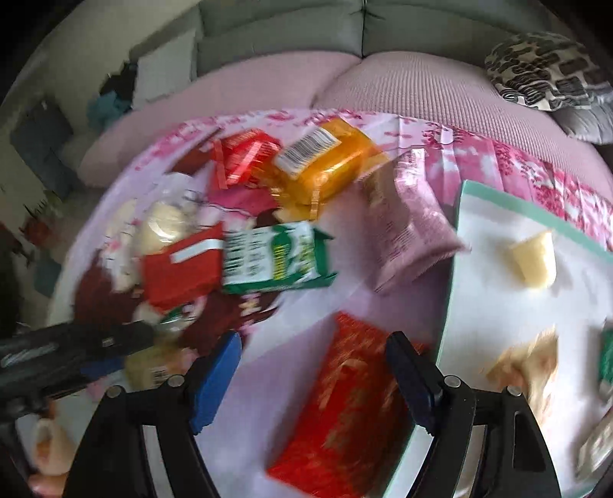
[request] Please tell me the depth of pixel (153, 360) as seen from the camera. (Unit: cm) Answer in JSON.
[reply] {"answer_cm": 14.3}
[request] Need the farther of pixel (205, 447) and pixel (455, 145) from the camera. Answer in JSON.
[reply] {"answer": "pixel (455, 145)"}
[request] Which is the more distant of pixel (313, 469) and pixel (320, 92)? Answer in JSON.
[reply] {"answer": "pixel (320, 92)"}
[request] Would pixel (271, 335) be more than 7 centimeters from the camera in this shot? Answer in JSON.
[reply] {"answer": true}
[request] If I'm looking through this camera, how far away is pixel (199, 111)? (Unit: cm) Answer in JSON.
[reply] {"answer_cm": 41.9}
[request] Measure the straight-line distance from pixel (271, 335) to pixel (455, 145). (Unit: cm) Answer in JSON.
[reply] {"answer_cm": 26.9}
